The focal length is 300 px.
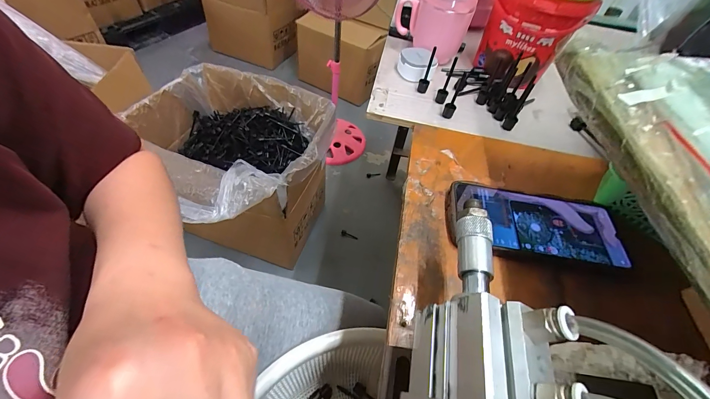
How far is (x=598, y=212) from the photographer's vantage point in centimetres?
30.5

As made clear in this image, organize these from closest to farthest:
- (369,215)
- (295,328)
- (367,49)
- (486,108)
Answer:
(295,328) < (486,108) < (369,215) < (367,49)

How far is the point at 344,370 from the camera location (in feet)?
1.430

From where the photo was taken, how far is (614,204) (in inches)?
12.09

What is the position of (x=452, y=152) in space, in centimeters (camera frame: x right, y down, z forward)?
(11.6, -5.6, 35.8)

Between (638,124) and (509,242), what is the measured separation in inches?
5.00

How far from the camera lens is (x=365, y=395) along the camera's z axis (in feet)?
1.453

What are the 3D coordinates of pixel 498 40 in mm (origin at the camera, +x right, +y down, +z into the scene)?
(205, -228, 432)

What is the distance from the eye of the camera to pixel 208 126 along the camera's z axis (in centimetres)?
86.2

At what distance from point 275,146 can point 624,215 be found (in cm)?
73.9

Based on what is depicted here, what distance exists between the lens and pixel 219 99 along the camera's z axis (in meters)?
0.974

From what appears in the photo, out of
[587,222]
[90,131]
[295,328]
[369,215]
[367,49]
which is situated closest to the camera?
[90,131]

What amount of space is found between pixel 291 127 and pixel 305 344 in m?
0.653

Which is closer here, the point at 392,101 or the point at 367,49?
the point at 392,101

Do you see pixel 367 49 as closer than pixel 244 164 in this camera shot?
No

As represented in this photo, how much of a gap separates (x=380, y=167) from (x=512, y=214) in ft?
3.394

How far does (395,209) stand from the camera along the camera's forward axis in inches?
45.82

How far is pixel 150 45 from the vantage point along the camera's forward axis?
1.856m

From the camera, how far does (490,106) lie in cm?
42.2

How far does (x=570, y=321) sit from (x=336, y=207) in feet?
3.468

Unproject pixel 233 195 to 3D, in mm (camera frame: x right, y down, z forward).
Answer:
(-240, -7, 596)

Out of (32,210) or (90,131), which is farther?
(90,131)

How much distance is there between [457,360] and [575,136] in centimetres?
41.0
